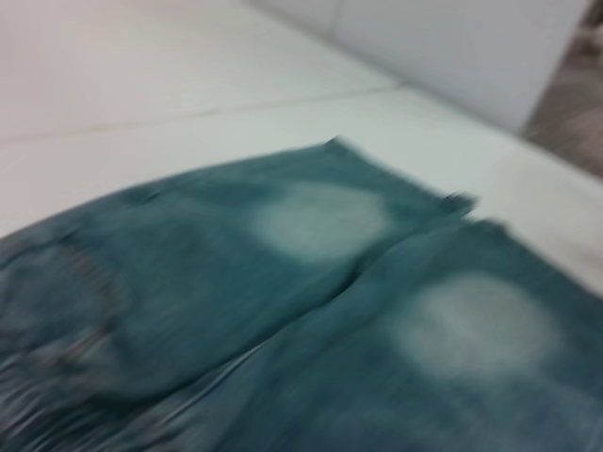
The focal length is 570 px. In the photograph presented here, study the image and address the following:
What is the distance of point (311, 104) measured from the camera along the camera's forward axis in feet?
2.52

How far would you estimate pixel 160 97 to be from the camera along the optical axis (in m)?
0.63

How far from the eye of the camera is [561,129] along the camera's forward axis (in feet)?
12.52

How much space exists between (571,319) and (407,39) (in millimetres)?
664

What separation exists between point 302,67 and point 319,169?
0.37 metres

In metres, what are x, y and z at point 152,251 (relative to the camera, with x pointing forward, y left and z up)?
(0.388, 0.096, -0.016)

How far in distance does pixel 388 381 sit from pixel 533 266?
0.851 feet

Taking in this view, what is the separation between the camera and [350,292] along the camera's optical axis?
410 millimetres

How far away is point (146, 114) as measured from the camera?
1.897 feet

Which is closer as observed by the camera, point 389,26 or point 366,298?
point 366,298

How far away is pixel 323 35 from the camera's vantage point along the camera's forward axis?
109.8 centimetres

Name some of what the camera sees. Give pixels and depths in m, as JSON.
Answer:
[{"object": "shorts", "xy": [330, 312], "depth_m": 0.385}, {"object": "white wall panel", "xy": [452, 48], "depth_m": 0.968}]

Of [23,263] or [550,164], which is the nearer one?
[23,263]

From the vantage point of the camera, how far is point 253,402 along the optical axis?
1.015ft

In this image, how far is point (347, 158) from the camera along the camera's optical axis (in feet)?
2.07

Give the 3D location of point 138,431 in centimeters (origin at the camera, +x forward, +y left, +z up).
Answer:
(27.6, 7.4, -9.7)

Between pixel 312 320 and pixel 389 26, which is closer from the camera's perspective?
pixel 312 320

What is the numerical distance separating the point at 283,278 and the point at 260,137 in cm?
25.1
